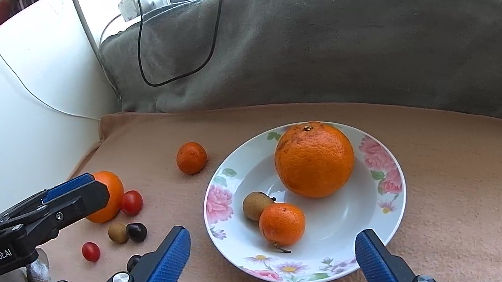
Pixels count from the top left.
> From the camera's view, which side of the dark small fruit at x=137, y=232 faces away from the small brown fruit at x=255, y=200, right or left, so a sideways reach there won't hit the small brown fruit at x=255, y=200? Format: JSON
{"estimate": "left"}
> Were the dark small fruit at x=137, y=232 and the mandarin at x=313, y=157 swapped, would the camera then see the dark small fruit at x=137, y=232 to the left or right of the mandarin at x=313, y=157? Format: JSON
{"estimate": "right"}
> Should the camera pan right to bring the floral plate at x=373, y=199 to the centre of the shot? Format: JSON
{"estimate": "yes"}
